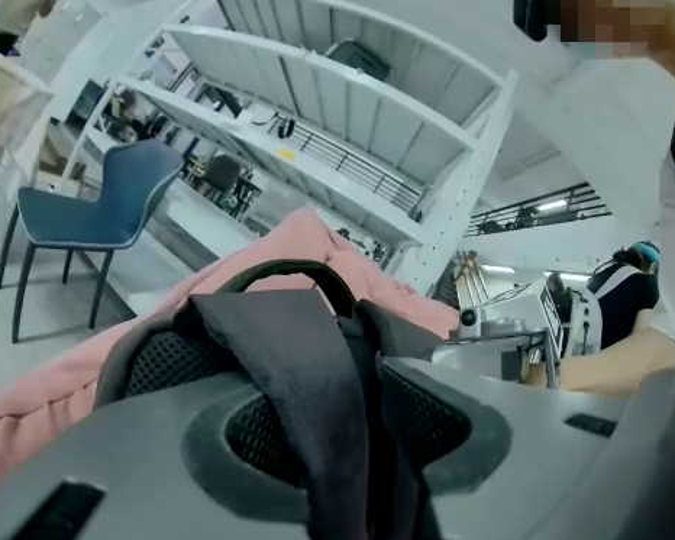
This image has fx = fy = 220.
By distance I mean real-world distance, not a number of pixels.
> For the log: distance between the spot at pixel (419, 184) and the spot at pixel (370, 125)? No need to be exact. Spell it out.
Forty-nine centimetres
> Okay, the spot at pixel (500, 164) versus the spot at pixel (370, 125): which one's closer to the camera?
The spot at pixel (370, 125)
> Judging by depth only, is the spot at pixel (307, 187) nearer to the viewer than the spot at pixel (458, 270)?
Yep
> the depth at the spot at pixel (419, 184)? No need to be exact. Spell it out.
One hundred twenty-three centimetres
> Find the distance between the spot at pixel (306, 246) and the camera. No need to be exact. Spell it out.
Forty-three centimetres
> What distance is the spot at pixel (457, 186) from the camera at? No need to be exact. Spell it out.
Seventy centimetres
